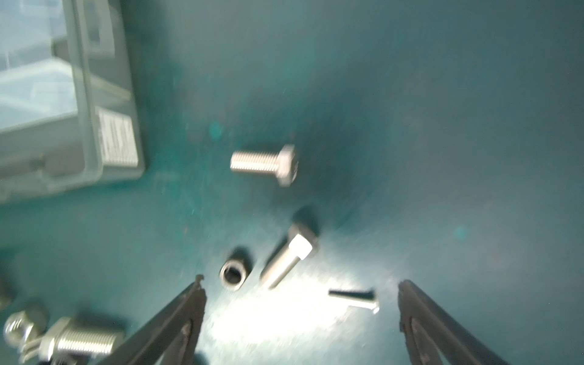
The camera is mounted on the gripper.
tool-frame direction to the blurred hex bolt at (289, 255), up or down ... down
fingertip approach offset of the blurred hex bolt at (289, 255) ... 0.055 meters
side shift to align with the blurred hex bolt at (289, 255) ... 0.007 meters left
